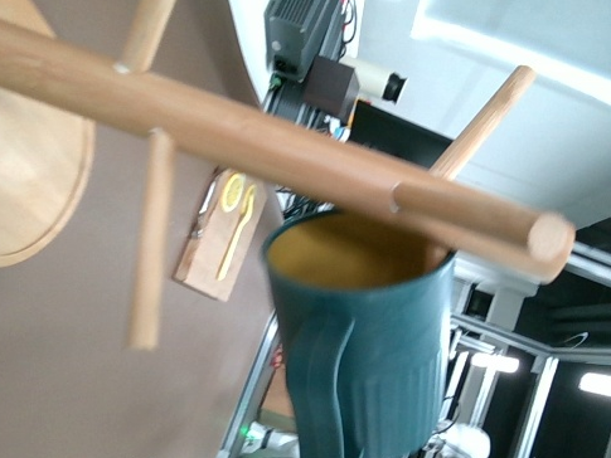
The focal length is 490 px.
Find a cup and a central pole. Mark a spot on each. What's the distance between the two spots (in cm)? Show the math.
Cup: pixel (360, 345), depth ≈ 17.8 cm
Central pole: pixel (242, 126), depth ≈ 17.4 cm
Offset in the image plane ≈ 8.9 cm
Depth offset = 17.8 − 17.4 = 0.4 cm
Straight-line distance = √(offset in the image plane² + depth offset²) = √(8.9² + 0.4²) = 8.9 cm
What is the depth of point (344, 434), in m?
0.198
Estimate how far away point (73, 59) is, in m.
0.173
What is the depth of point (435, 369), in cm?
20.0
